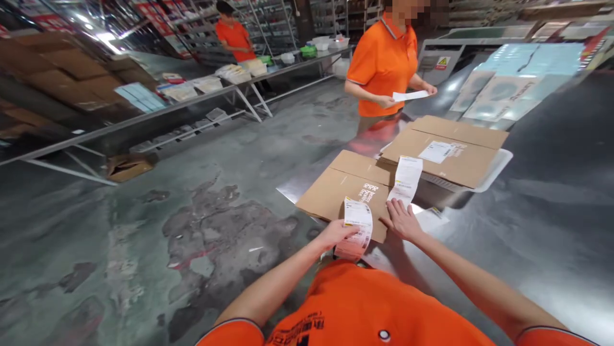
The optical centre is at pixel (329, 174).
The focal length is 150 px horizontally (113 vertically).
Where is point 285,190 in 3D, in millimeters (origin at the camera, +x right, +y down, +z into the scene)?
(-471, 230, 1621)

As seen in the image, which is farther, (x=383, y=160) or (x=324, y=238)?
(x=383, y=160)

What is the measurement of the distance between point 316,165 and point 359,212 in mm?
1394

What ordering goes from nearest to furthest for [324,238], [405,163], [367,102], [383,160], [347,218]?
1. [324,238]
2. [347,218]
3. [405,163]
4. [383,160]
5. [367,102]

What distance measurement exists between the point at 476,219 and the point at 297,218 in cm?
123.1

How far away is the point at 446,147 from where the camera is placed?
0.548 m

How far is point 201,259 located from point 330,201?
154.1 centimetres

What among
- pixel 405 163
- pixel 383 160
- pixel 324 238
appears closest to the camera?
pixel 324 238

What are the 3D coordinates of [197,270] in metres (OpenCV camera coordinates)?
(-1.054, 1.014, 1.213)

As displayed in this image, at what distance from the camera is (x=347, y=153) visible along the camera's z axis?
2.108ft

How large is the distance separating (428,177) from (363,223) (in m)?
0.397

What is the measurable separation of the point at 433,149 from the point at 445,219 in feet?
1.109

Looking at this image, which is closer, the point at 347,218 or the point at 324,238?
the point at 324,238

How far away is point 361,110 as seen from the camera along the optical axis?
1.046 m

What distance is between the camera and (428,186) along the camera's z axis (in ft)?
2.200

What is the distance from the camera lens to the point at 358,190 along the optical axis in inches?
21.49

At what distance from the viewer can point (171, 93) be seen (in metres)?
1.695

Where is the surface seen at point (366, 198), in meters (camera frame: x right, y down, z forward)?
(0.128, 0.108, 0.525)

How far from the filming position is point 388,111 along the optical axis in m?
0.998

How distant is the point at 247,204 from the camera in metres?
1.603

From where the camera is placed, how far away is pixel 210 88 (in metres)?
1.812

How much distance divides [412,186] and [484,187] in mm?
251
